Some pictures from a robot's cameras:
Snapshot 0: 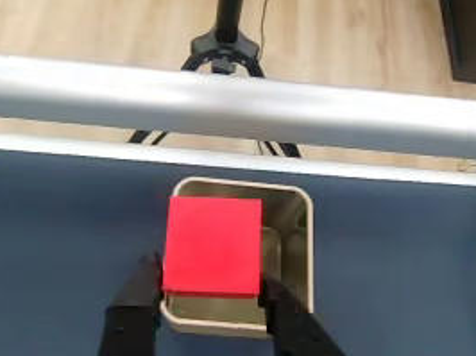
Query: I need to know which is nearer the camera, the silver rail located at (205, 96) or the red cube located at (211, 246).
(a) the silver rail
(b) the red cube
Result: (b)
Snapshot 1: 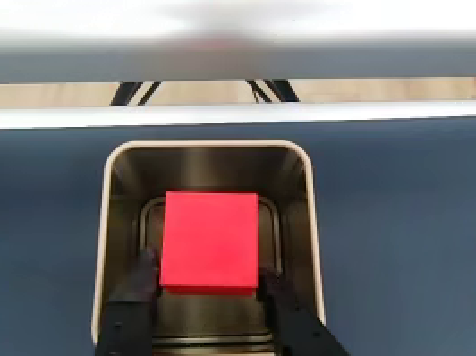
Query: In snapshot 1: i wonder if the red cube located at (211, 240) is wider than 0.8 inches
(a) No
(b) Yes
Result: (b)
